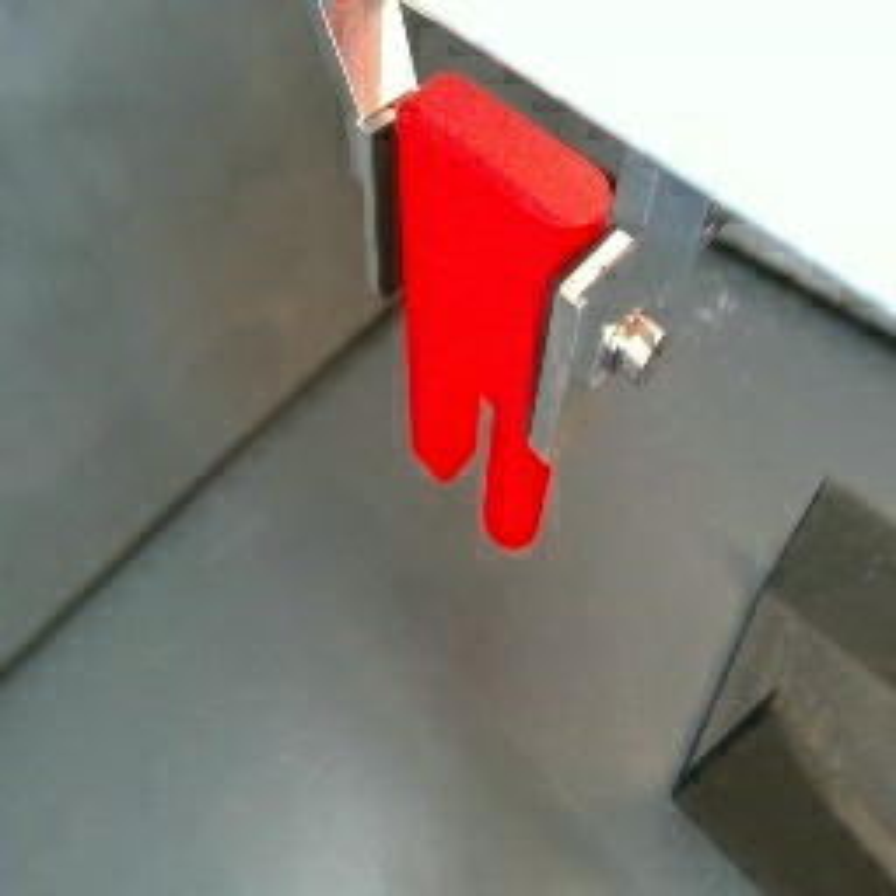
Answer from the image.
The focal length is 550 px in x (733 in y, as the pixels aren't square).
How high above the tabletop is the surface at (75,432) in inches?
1.5 inches.
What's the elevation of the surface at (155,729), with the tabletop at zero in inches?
0.0 inches.
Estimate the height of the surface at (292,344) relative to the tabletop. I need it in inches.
0.8 inches.
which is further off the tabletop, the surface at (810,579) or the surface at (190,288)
The surface at (190,288).
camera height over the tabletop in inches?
8.3 inches.
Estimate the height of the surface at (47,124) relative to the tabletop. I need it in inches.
3.9 inches.
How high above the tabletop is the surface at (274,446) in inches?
0.0 inches.
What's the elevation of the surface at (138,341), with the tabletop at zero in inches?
1.9 inches.
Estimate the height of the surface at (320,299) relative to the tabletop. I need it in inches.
1.0 inches.
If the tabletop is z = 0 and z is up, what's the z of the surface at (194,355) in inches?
1.4 inches.
